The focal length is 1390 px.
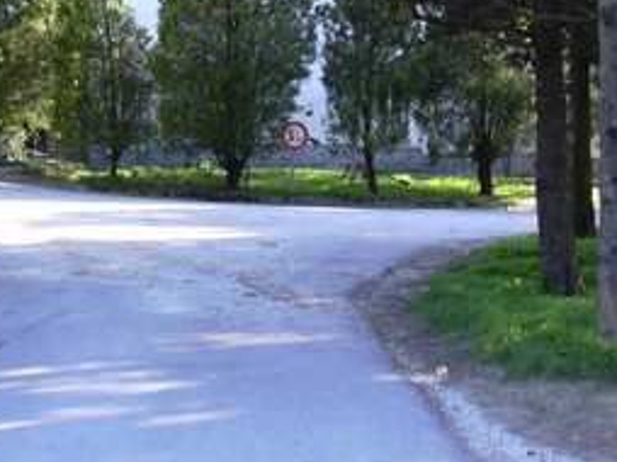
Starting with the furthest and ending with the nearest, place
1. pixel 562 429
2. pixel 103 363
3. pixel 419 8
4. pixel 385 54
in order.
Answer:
1. pixel 385 54
2. pixel 419 8
3. pixel 103 363
4. pixel 562 429

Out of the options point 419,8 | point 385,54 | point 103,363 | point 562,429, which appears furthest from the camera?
point 385,54

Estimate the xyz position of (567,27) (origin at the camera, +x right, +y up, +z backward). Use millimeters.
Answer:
(2563, 2005, -13621)

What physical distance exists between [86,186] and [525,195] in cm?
1003

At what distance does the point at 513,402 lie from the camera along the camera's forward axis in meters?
8.62

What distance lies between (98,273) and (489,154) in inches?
732

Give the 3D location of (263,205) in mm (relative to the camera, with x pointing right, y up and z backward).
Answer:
(-896, 517, -28068)

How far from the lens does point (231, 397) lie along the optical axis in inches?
336

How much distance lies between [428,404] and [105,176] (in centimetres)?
2406

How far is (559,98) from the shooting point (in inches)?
536

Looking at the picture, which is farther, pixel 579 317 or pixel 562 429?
pixel 579 317

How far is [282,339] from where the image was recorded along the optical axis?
1095cm

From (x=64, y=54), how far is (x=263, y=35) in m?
5.27

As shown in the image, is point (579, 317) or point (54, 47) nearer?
point (579, 317)

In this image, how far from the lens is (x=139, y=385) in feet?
29.2

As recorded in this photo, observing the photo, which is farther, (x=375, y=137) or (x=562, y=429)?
(x=375, y=137)

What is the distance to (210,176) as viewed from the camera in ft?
104

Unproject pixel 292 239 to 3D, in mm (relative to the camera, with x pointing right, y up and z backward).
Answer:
(-210, -110, -18963)

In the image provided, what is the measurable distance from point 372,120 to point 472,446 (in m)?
23.8

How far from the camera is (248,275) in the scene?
49.1ft

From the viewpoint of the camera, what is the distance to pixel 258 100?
98.5 feet

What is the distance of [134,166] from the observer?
113ft

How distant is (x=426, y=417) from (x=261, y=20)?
73.4 feet
